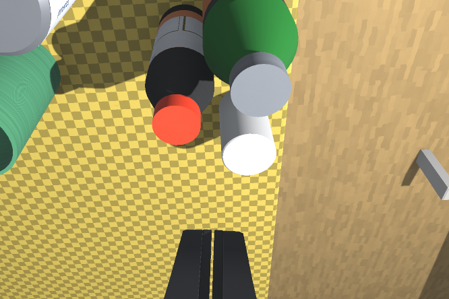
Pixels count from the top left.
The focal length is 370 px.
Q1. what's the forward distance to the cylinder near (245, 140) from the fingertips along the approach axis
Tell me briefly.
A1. Roughly 0.197 m.

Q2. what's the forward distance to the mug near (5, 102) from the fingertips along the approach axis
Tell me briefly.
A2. Roughly 0.172 m.

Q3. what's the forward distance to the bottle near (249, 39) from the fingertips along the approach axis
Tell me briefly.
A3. Roughly 0.123 m.

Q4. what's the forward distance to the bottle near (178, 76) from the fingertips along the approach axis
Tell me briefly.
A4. Roughly 0.153 m.

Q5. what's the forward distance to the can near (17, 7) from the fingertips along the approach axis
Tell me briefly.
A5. Roughly 0.145 m.

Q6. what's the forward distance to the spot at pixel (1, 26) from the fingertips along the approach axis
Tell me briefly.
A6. Roughly 0.145 m.

